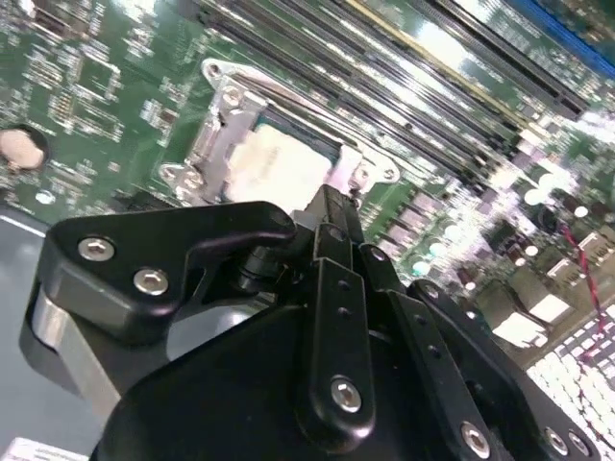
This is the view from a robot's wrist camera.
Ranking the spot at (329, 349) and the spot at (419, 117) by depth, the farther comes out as the spot at (419, 117).
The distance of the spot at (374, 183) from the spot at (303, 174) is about four centimetres.
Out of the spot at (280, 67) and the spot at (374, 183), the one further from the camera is the spot at (374, 183).
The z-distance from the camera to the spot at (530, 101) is seventeen centimetres.
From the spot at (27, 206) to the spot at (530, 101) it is twenty-six centimetres.
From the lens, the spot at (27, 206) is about twenty centimetres away.
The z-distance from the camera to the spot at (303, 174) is eighteen centimetres.
